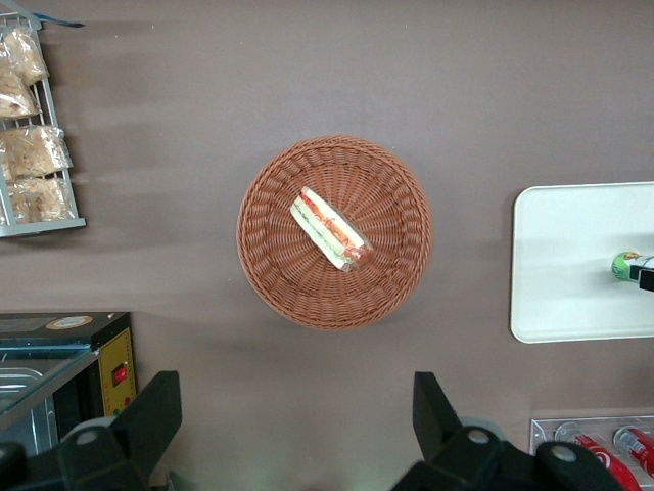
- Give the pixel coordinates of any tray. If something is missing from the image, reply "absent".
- (573, 256)
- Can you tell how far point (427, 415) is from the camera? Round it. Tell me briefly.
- Roughly 12 cm.
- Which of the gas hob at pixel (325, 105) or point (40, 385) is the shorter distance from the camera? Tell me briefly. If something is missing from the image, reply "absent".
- absent
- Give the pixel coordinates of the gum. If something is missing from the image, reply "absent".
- (624, 266)
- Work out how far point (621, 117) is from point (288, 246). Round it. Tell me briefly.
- Estimated: 55 cm.
